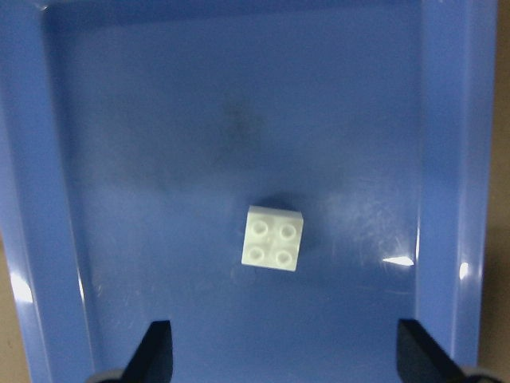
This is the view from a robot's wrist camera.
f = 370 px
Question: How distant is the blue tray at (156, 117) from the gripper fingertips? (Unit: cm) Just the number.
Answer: 17.3

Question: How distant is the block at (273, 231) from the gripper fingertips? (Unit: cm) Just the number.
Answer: 9.4

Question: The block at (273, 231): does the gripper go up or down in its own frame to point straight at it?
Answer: up

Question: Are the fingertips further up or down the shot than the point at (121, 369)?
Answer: up

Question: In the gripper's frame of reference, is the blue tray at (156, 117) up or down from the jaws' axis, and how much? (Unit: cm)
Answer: up 10.0

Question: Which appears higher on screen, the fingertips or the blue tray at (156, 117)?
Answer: the blue tray at (156, 117)

